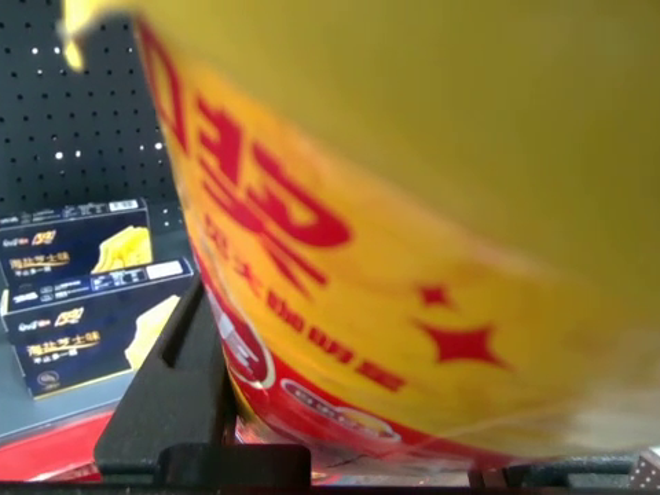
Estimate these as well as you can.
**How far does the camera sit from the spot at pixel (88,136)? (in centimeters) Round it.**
about 56cm

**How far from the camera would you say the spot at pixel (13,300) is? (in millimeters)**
about 369mm

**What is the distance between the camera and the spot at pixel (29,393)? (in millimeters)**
about 418mm

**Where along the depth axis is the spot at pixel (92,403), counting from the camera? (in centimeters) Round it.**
about 42cm

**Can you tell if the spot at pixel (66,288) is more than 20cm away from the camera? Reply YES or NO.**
YES

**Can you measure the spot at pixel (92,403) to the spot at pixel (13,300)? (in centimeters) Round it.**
about 13cm

